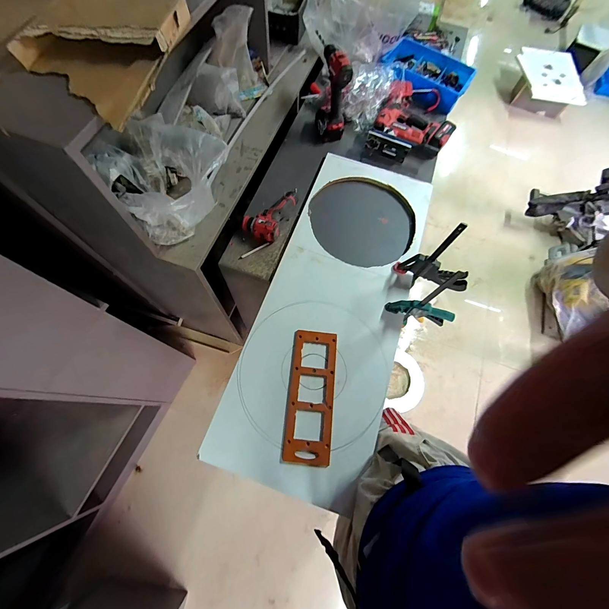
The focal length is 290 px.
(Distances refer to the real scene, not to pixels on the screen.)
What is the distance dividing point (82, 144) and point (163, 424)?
123.4 cm

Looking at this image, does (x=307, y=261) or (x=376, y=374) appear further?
(x=307, y=261)

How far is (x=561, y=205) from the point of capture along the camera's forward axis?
1.600 metres

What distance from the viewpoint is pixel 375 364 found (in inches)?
29.64

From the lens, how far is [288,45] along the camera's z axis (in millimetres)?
1060

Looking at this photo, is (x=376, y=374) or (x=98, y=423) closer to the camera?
(x=376, y=374)

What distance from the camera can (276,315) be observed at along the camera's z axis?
30.37 inches

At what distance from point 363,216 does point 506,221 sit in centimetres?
141.0

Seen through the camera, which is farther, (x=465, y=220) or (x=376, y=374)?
(x=465, y=220)

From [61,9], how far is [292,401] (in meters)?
0.889

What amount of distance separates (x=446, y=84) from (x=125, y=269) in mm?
1410

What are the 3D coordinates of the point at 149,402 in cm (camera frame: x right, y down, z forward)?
(-63.7, 40.1, 117.7)

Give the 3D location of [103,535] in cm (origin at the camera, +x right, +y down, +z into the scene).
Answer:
(-78.1, 89.6, 111.6)

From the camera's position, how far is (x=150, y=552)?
1.181m

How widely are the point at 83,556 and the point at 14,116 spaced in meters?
1.419

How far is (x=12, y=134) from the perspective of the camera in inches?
18.22

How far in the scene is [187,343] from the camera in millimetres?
1477

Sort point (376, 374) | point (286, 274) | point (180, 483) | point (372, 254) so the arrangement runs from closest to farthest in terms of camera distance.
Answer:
point (376, 374), point (286, 274), point (372, 254), point (180, 483)

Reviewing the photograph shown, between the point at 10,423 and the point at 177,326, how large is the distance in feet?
2.191

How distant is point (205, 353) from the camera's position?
1.448 m

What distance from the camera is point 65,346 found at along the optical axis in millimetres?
766

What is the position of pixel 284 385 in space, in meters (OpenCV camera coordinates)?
(-0.050, 0.204, 0.725)

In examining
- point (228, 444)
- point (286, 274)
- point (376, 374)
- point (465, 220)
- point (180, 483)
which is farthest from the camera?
point (465, 220)
